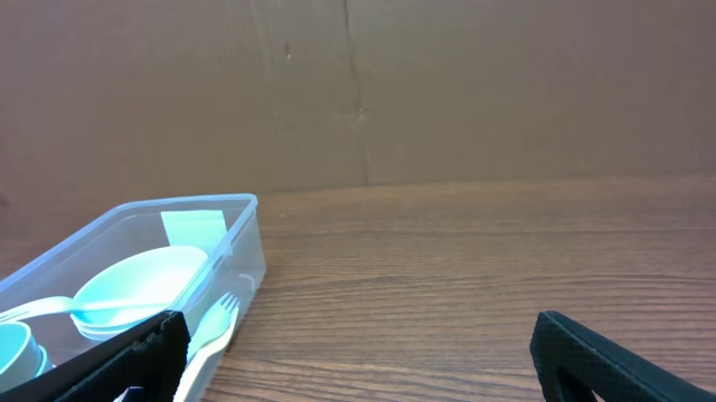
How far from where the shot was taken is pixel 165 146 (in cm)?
67.1

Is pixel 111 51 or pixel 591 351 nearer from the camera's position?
pixel 591 351

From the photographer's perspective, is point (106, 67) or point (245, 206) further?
point (106, 67)

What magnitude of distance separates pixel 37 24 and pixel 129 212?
437 mm

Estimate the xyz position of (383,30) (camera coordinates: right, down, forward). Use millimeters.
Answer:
(42, -248, 529)

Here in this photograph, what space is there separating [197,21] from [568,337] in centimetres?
64.2

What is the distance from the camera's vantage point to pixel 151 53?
1.946 feet

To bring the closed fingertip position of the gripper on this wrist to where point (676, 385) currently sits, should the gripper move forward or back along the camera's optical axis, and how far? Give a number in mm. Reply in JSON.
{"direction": "back", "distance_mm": 37}

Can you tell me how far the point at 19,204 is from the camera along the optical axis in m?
0.791

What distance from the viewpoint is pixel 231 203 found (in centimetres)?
42.0

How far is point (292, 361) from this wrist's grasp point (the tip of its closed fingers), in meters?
0.257

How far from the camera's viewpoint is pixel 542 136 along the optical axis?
565 millimetres

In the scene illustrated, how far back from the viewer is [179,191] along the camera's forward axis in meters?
0.712

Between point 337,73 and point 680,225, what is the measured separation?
49.4cm

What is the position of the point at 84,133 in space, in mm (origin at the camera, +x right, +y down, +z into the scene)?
(-514, -126, 684)

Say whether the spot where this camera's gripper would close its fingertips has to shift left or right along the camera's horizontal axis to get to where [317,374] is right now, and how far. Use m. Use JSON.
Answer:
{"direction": "left", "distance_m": 0.032}

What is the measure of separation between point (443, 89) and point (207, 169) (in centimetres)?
44.5

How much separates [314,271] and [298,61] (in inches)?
13.05

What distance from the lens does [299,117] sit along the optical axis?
0.607 metres

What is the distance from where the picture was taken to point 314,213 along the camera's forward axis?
57.9cm

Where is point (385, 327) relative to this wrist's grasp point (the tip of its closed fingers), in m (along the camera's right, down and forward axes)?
(0.029, 0.087, 0.250)

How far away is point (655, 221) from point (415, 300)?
323 mm

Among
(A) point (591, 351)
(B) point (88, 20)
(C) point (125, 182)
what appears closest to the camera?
(A) point (591, 351)

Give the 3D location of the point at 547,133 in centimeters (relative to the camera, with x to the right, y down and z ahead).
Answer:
(30.0, -10.3, 56.1)

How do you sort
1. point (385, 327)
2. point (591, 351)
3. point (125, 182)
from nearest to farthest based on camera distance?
point (591, 351)
point (385, 327)
point (125, 182)

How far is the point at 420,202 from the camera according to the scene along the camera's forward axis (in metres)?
0.566

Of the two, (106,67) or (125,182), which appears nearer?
(106,67)
